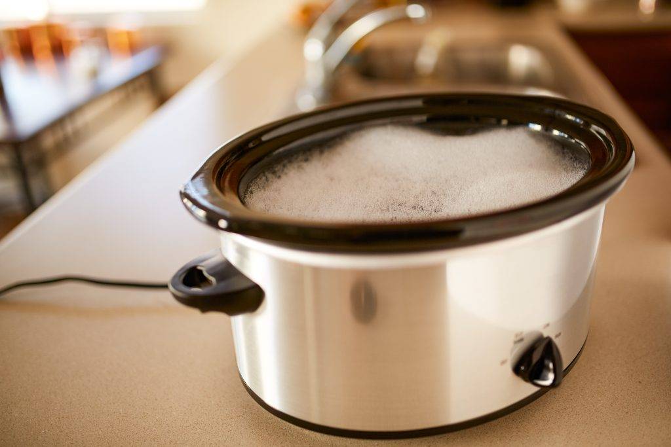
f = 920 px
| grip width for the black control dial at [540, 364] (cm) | 3.7 |
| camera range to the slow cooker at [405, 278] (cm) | 65.2 |
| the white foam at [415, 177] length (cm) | 29.0 |
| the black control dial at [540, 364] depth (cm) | 71.7 |
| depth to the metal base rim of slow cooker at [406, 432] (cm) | 71.4 |
